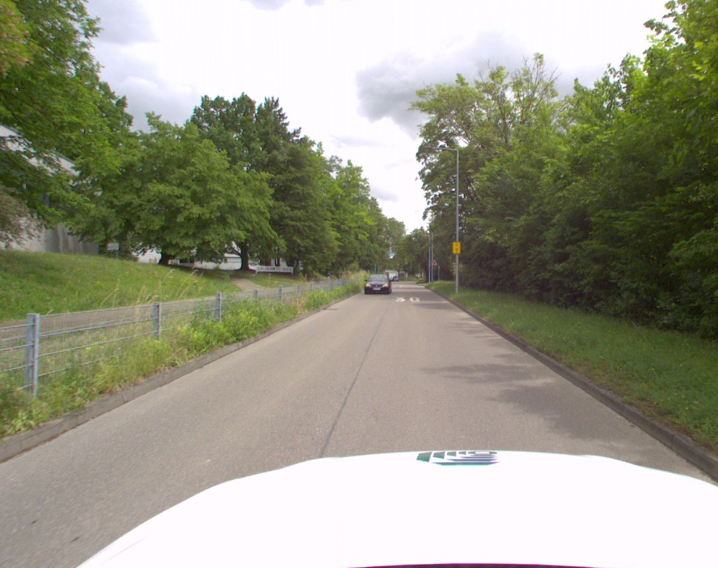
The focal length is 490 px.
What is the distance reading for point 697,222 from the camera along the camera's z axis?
294 inches

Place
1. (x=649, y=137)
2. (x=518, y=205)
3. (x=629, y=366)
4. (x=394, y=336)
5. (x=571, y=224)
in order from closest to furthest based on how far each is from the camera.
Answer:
(x=629, y=366) < (x=649, y=137) < (x=394, y=336) < (x=571, y=224) < (x=518, y=205)

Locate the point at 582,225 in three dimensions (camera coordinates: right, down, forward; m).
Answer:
(7.33, -1.86, 14.98)

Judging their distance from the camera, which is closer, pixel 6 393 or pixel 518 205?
pixel 6 393

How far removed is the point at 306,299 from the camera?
1761 centimetres

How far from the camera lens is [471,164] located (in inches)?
1158

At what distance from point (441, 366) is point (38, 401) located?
490 cm

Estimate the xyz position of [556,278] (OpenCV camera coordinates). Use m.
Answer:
(6.45, -0.15, 15.13)

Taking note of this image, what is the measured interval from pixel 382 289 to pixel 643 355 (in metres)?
27.9

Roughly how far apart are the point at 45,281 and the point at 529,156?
1861 cm

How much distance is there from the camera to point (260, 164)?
167ft

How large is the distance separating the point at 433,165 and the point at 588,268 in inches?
773

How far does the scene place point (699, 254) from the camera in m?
6.84

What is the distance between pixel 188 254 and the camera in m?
37.0

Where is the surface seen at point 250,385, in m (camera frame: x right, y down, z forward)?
(-1.37, 1.33, 7.04)

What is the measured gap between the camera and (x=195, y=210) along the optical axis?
35871 mm

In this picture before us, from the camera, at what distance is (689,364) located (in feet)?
16.5

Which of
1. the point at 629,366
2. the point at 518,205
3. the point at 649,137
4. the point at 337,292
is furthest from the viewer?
the point at 337,292

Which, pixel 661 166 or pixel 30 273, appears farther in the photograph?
pixel 30 273

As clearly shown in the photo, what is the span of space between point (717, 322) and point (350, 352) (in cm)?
678

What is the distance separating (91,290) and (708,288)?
67.0ft

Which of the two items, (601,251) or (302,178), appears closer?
(601,251)

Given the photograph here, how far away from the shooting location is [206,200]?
37.7 metres
